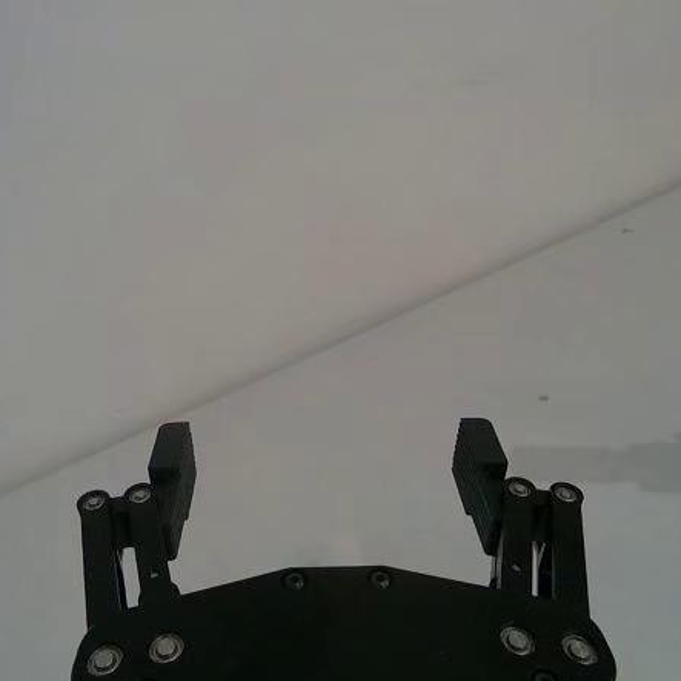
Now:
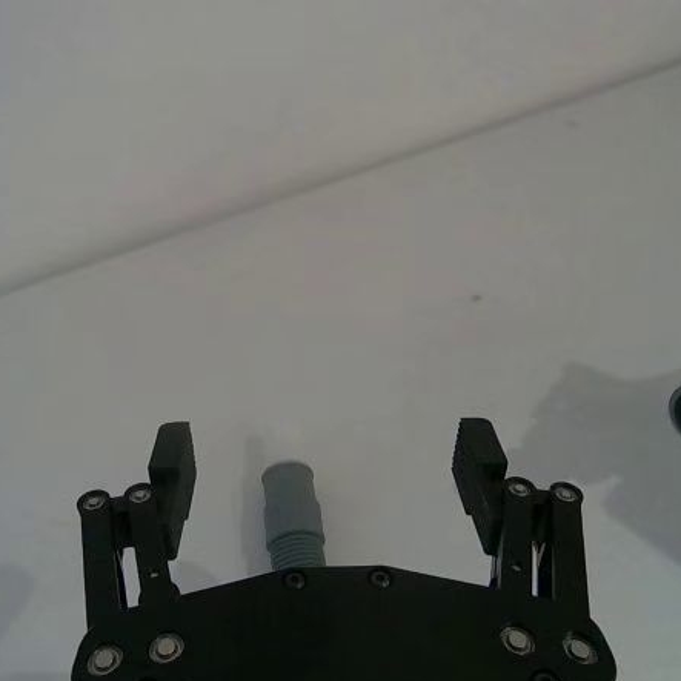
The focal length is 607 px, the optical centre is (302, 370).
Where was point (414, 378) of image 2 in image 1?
hidden
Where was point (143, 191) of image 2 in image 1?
[205, 353]
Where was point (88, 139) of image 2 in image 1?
[150, 312]
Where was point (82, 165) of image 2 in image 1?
[147, 335]
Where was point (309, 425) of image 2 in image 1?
[365, 543]
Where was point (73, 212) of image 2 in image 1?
[143, 379]
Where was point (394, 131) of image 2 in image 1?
[434, 268]
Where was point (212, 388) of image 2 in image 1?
[269, 520]
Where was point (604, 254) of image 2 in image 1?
[667, 335]
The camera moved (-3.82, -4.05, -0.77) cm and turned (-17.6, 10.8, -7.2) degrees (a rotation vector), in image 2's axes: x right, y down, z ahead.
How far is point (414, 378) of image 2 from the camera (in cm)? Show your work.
Same point in image 1: hidden, so can't triangulate
Depth ≈ 35.5 cm
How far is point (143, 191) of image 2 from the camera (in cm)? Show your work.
Same point in image 1: (205, 353)
Lens distortion: small
Without the rotation = (205, 353) rotated by (17.6, -10.8, 7.2) degrees = (87, 131)
Disparity in y = 131 − 191 = -60 px
Pixels from centre = 131 − 370 = -239 px
Depth = (focal length × move down − pixels from centre × move ahead) / disparity = (607 × (-4.05) − (-239) × (-0.77)) / (-60) = (-2458.35 − 184.03) / (-60) = -2642.38 / (-60) = 44.0 cm
